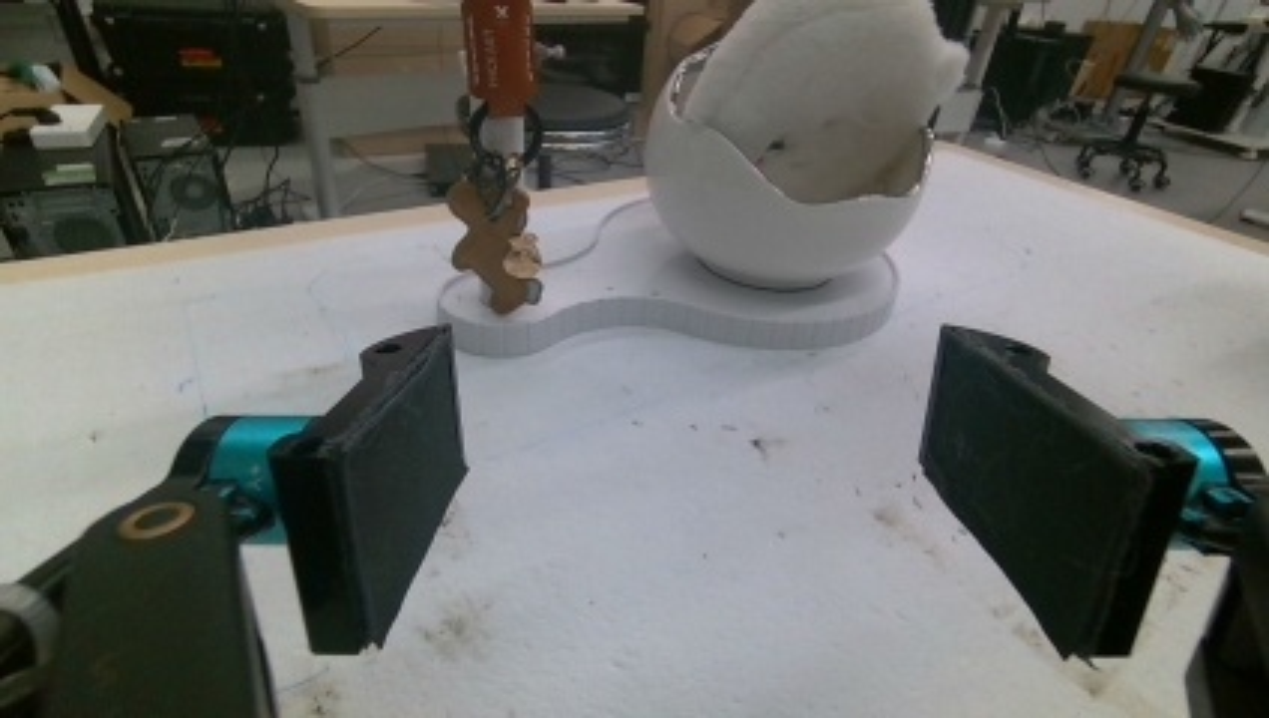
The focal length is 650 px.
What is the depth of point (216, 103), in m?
2.149
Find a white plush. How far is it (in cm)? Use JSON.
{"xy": [830, 73], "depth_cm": 26.6}
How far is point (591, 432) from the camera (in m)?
0.243
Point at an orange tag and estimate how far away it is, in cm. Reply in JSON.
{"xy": [501, 73], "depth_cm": 23.4}
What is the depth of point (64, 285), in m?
0.297
